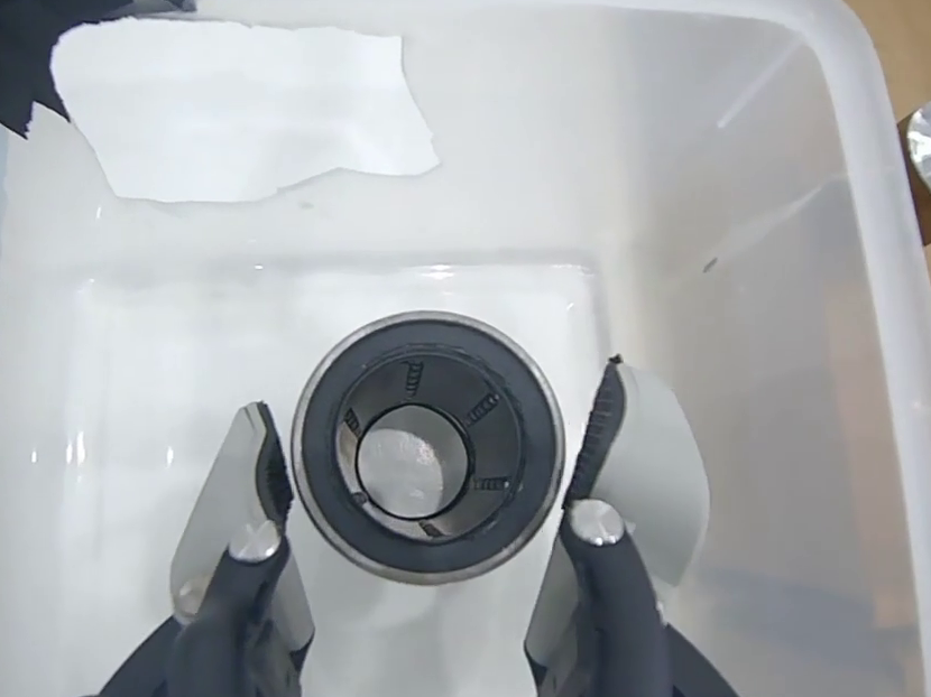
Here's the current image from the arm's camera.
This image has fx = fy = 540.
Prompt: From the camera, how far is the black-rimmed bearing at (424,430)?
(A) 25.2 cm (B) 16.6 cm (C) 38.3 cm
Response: (B) 16.6 cm

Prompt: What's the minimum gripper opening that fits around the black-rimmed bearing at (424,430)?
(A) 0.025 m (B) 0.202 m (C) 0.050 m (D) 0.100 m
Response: (C) 0.050 m

